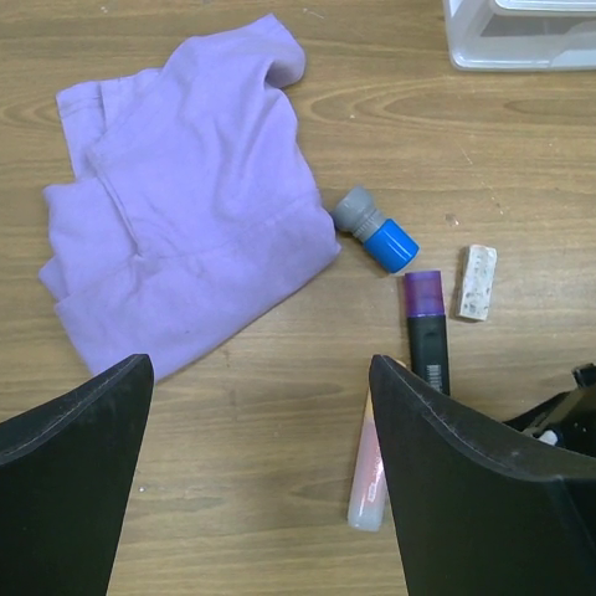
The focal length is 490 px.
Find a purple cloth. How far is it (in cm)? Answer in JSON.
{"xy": [178, 186], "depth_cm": 32.9}
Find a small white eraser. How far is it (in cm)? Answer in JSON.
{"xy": [477, 282], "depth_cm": 35.1}
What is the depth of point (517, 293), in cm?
36.4
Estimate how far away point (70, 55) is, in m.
0.368
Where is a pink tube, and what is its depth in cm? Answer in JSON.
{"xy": [368, 478], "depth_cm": 33.1}
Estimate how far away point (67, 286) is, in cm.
31.7
